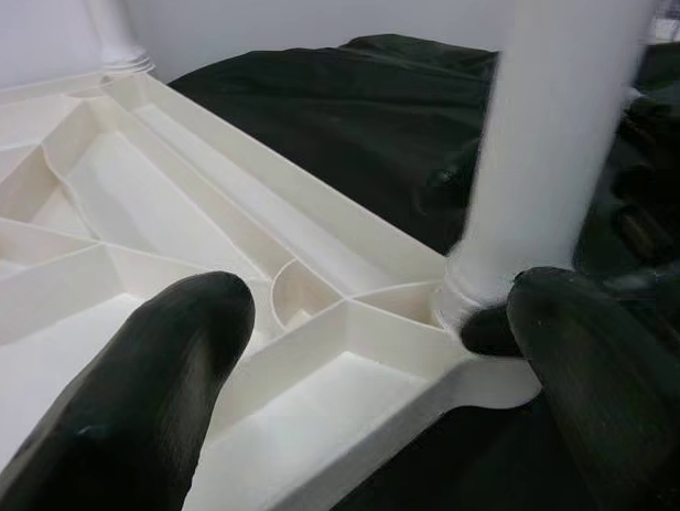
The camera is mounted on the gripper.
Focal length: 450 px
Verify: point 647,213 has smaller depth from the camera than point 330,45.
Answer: yes
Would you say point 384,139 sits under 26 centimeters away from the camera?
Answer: no
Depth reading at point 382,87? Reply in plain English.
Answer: 45.8 centimeters, roughly.
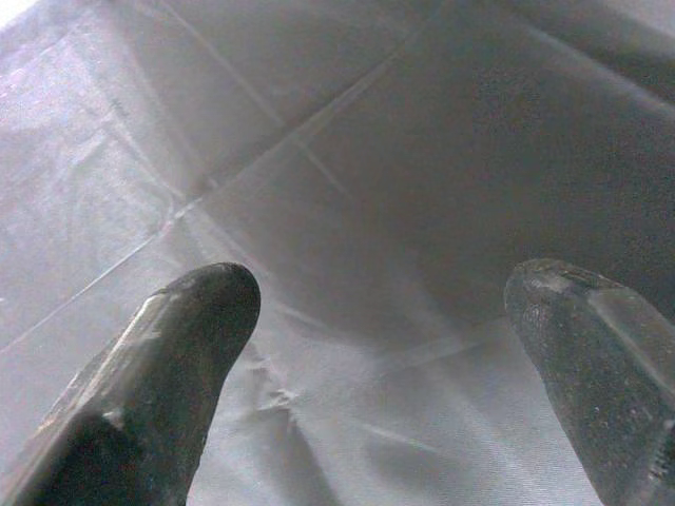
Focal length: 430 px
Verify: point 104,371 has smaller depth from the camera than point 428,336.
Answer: yes
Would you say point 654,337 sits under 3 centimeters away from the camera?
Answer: no
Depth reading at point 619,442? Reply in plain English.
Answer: 6.3 centimeters, roughly.
